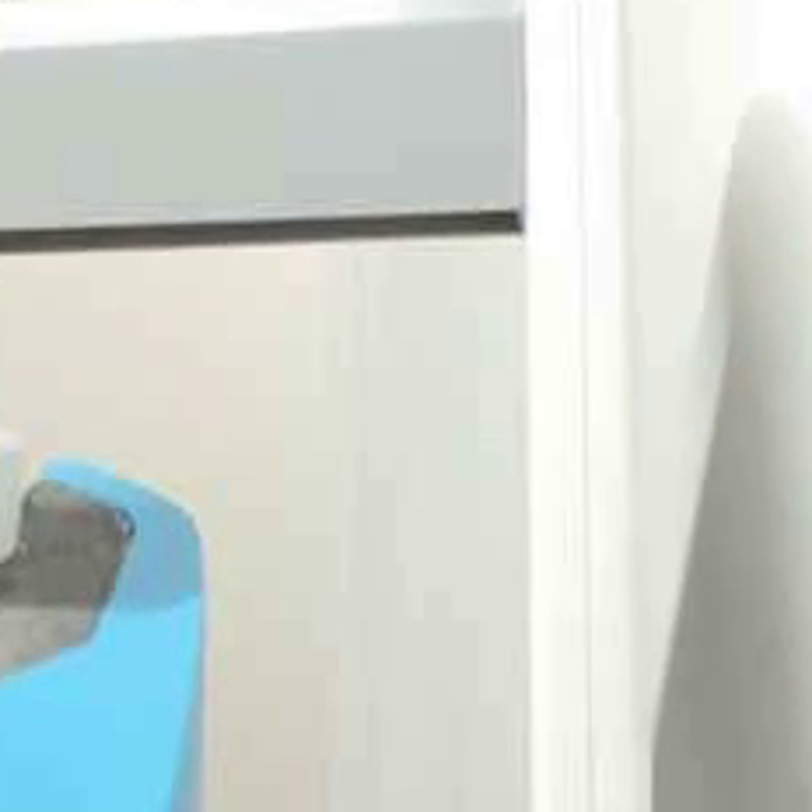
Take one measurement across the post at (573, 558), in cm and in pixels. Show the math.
Real size ≈ 1.8 cm
Edge pixels: (530, 558), (635, 558)
Size in pixels = 635 − 530 = 105 px
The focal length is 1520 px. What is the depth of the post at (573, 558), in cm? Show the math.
Distance = focal length × real size ÷ size in pixels = 1520 × 1.8 ÷ 105 = 26.1 cm
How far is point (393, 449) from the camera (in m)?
0.51
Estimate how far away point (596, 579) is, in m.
0.26
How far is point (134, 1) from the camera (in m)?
0.30
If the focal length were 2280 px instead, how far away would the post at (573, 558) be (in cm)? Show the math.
Distance = focal length × real size ÷ size in pixels = 2280 × 1.8 ÷ 105 = 39.1 cm
